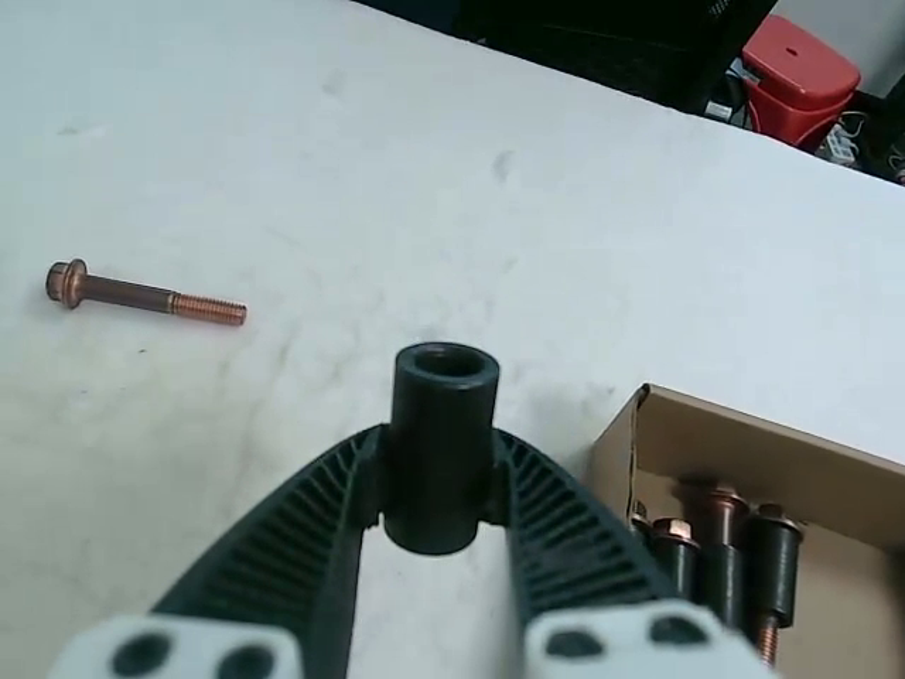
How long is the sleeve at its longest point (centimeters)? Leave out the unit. 4.4
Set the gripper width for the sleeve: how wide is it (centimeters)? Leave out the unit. 2.1
